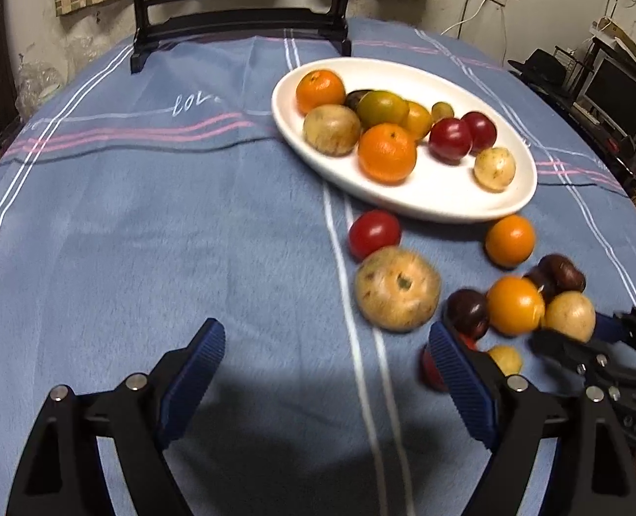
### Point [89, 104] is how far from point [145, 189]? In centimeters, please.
21.4 centimeters

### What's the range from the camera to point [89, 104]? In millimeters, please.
254 millimeters

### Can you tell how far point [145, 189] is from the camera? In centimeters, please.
19.3 centimeters

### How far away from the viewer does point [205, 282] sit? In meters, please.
0.161 meters

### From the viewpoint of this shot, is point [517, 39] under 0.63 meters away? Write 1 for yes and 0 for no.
0

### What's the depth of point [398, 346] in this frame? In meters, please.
0.154 meters

